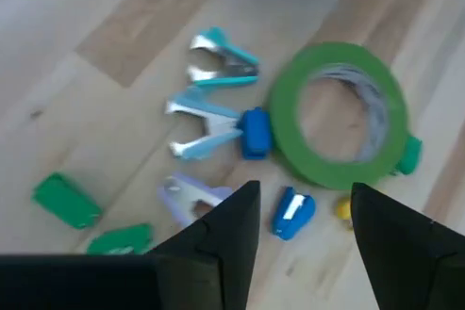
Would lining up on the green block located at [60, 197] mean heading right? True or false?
false
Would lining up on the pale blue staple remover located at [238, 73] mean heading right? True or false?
false
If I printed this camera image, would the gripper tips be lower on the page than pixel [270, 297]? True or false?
false
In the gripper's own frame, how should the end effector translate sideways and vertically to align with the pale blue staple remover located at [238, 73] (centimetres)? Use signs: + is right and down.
(-4, -2)
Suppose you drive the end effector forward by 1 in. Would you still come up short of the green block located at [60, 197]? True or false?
true
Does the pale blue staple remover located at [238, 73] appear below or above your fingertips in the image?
above
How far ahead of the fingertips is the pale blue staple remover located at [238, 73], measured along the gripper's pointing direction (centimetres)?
15
